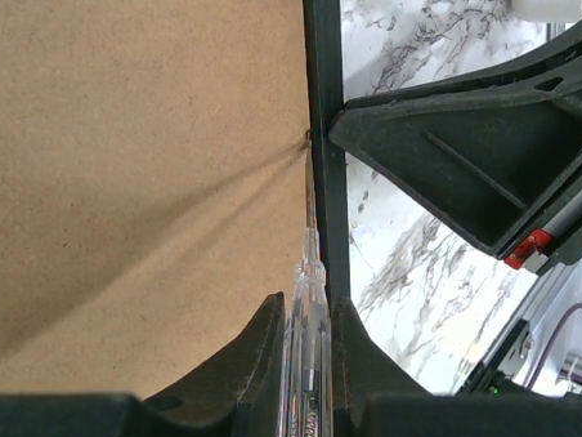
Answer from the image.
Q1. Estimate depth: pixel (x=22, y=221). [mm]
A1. 137 mm

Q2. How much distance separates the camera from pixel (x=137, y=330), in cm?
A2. 17.1 cm

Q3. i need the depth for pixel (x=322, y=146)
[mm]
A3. 207 mm

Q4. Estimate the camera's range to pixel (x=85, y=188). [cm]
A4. 14.6 cm

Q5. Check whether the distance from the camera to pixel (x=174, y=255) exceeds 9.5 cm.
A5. yes

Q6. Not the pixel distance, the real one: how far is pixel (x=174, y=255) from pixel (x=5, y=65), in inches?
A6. 2.9 in

